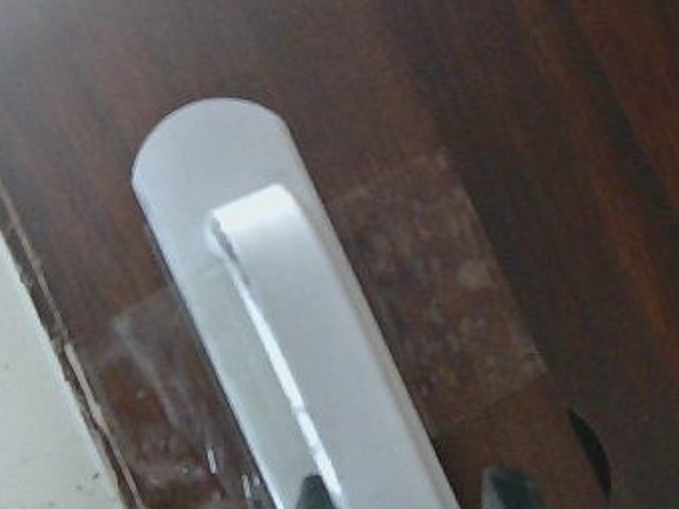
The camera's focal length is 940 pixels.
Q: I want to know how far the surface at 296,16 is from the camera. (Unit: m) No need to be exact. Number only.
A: 0.18
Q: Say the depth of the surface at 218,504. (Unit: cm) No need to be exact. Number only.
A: 17
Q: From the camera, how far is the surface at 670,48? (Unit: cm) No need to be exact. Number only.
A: 25
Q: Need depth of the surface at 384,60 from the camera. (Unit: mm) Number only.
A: 183
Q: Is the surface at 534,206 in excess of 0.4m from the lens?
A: Nope.
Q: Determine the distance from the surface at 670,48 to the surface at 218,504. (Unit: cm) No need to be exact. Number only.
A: 17
